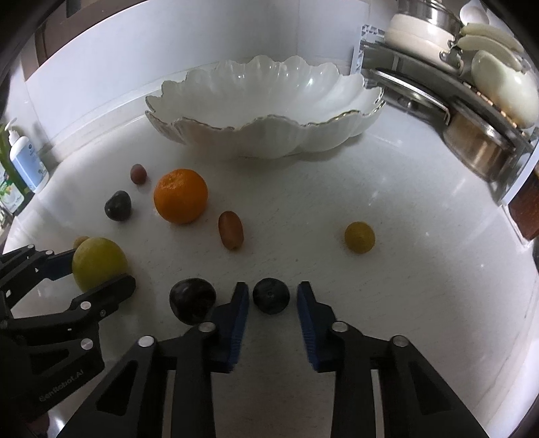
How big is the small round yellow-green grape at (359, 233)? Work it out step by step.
Real size ~ 2.2 cm
Edge pixels: (359, 221), (359, 253)
Size in the image = 253 - 221 = 32 px
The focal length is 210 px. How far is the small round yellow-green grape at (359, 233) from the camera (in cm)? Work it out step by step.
Distance from the camera = focal length * real size / size in the image = 210 * 2.2 / 32 = 14.4 cm
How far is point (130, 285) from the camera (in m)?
0.12
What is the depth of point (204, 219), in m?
0.16
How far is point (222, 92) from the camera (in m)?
0.27
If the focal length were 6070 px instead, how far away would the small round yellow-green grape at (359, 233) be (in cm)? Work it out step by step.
Distance from the camera = focal length * real size / size in the image = 6070 * 2.2 / 32 = 417.3 cm
